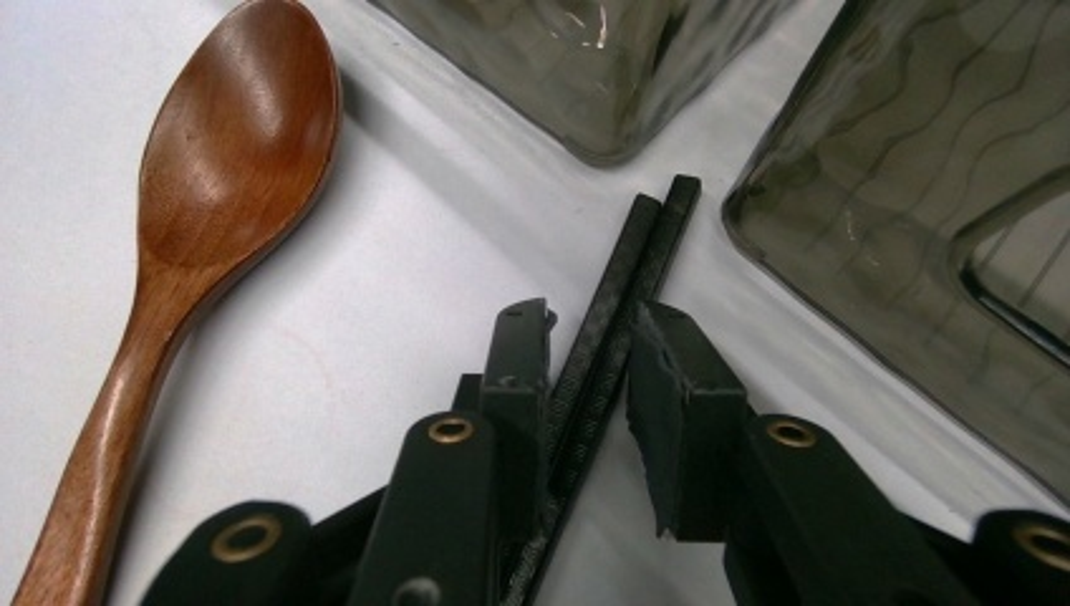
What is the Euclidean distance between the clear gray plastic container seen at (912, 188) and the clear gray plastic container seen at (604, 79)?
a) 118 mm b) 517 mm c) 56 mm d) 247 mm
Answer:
c
